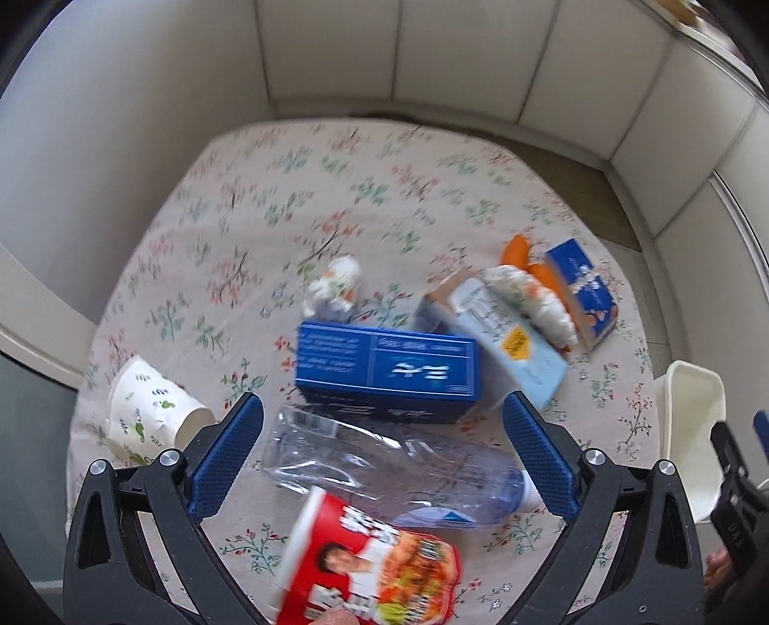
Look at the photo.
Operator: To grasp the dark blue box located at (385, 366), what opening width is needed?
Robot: About 5.1 cm across.
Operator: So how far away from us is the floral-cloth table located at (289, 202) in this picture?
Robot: It's roughly 27.2 cm from the lens.
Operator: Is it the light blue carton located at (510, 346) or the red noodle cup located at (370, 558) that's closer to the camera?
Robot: That would be the red noodle cup.
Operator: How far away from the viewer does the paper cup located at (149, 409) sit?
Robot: Maybe 14.4 cm.
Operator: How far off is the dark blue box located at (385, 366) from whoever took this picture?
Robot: Looks like 16.5 cm.
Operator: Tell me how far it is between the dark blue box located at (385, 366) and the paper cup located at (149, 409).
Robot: I get 16.2 cm.
